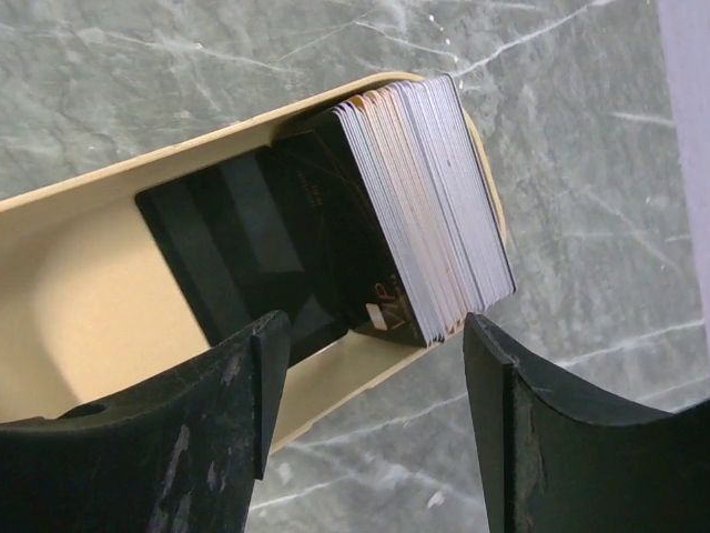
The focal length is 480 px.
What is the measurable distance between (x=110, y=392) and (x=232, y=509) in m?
0.10

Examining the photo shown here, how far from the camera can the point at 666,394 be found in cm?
32.9

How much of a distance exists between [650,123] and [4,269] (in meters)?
0.35

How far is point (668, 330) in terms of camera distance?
12.77 inches

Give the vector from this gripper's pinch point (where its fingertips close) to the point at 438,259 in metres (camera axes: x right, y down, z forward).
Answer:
(0.023, -0.020, 0.017)

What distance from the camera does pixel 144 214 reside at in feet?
0.58

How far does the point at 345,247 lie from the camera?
0.606 feet

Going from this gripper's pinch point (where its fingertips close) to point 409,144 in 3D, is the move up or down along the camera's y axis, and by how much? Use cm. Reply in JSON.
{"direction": "up", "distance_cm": 5.8}

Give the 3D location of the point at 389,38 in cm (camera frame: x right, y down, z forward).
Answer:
(1.6, -10.4, 21.7)

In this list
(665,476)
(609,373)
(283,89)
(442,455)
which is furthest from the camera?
(609,373)

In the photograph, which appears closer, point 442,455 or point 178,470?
point 178,470

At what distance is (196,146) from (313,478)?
150 millimetres

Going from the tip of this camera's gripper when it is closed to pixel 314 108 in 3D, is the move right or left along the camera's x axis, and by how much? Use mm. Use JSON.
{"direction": "left", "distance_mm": 20}

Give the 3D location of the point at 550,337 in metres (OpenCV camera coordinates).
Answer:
(0.115, 0.041, 0.275)

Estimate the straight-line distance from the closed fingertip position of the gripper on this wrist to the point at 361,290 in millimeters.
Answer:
41

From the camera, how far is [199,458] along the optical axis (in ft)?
0.28

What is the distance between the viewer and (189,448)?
80 mm

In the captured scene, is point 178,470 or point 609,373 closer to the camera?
point 178,470

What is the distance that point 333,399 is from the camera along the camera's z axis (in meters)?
0.17

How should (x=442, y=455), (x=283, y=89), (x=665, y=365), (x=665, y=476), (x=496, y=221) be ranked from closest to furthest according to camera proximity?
(x=665, y=476)
(x=496, y=221)
(x=283, y=89)
(x=442, y=455)
(x=665, y=365)

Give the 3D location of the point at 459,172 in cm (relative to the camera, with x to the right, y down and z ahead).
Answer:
(3.7, -3.3, 16.7)

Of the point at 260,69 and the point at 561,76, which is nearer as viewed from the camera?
the point at 260,69

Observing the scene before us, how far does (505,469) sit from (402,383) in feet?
0.46

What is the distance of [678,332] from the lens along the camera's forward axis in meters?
0.33

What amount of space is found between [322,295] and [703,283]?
0.987 feet

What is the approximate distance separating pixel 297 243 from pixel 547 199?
150 mm

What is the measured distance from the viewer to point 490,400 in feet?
0.34
